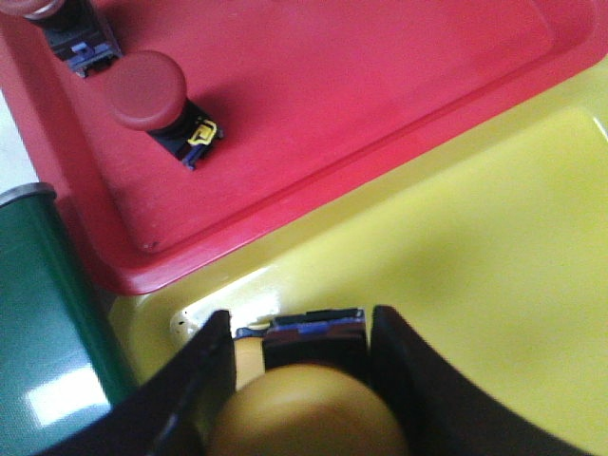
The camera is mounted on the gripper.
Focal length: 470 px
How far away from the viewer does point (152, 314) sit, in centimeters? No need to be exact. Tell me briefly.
Looking through the camera, point (152, 314) is about 25 cm away.
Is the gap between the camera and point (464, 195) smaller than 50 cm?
Yes
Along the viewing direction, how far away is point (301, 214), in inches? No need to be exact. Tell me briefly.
From the lens, point (301, 214) is about 10 in away.
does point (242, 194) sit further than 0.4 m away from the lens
No
